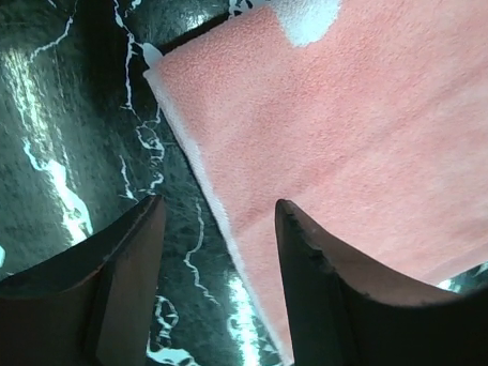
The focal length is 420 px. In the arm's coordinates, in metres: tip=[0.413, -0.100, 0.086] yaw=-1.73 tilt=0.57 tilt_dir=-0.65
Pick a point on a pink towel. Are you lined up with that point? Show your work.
Pink towel: pixel (386, 97)
Going straight down, the gripper lands at: (187, 155)
Gap right in the picture ≈ 0.112 m
Gap up in the picture ≈ 0.020 m
Picture right, in the arm's axes = (cos(yaw), sin(yaw)) = (cos(-1.73), sin(-1.73)) = (-0.159, -0.987)
Picture up, in the arm's axes = (-sin(yaw), cos(yaw)) = (0.987, -0.159)
Move = gap right * picture right + gap up * picture up = 0.112 * (-0.159, -0.987) + 0.020 * (0.987, -0.159) = (0.002, -0.114) m
Goal = tip + move = (0.413, -0.100) + (0.002, -0.114) = (0.415, -0.214) m
Distance to move = sqrt(0.002^2 + (-0.114)^2) = 0.114 m
Lined up (within 0.02 m)? 0.114 >= 0.02, so no
